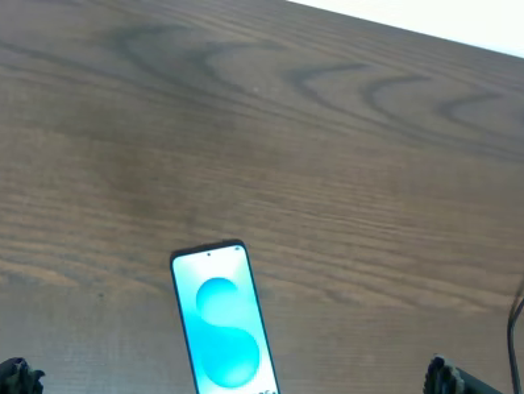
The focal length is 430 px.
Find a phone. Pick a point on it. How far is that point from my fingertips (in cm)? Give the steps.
Where the fingertips would meet: pixel (232, 389), depth ≈ 9.5 cm
Phone: pixel (228, 349), depth ≈ 39.4 cm
Forward = object depth - fingertip depth = 39.4 - 9.5 = 29.9 cm
Right of the fingertips ≈ -0.7 cm
Down from the fingertips ≈ 6.9 cm
Straight-line distance = √(forward² + right² + down²) = √(29.9² + (-0.7)² + 6.9²) = 30.7 cm
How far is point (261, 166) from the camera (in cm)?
45.0
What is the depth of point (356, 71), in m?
0.507
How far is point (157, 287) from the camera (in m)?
0.398
